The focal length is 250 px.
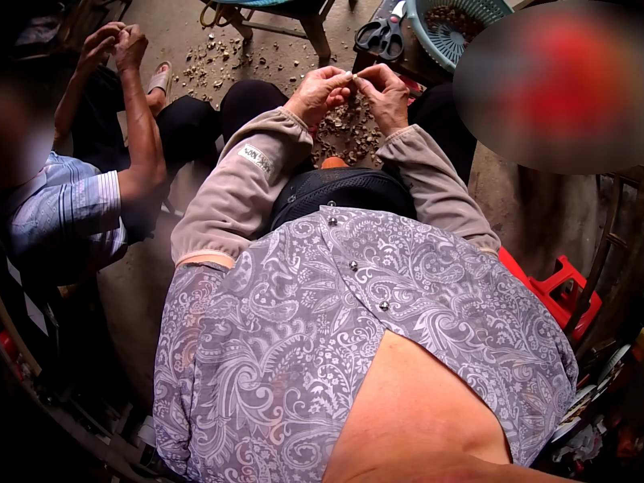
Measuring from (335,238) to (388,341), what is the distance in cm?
10.9

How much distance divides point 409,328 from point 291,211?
8.65 inches

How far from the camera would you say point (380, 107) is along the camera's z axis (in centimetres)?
33.5

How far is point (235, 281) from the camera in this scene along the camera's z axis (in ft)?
0.66

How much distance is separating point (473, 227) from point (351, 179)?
18.9 centimetres

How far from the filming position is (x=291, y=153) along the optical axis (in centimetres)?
35.8

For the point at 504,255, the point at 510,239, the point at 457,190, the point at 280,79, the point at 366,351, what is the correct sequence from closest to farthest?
the point at 366,351 < the point at 457,190 < the point at 504,255 < the point at 280,79 < the point at 510,239

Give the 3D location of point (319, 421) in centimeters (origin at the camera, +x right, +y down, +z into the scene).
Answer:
(-0.5, 11.8, 13.1)

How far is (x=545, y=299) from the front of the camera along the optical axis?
29.86 inches

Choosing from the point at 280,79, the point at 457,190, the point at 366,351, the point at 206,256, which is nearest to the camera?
the point at 366,351

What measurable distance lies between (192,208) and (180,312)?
0.508 feet

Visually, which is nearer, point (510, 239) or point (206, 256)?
point (206, 256)

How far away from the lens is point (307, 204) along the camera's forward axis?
0.33 m

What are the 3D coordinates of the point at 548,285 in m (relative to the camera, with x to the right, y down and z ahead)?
(1.114, 0.231, 0.833)

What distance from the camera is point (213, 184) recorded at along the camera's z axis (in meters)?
0.30

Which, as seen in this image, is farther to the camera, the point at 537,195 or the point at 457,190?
the point at 537,195

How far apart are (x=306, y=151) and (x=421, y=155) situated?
177mm

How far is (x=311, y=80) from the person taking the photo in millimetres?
334

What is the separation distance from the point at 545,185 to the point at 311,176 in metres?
1.05

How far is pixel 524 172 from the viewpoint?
2.414 ft

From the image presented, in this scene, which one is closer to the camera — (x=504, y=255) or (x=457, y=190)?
(x=457, y=190)

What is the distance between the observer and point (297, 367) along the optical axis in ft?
0.52

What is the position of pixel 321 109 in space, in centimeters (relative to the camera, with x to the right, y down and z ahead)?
(-0.4, -21.6, 36.8)
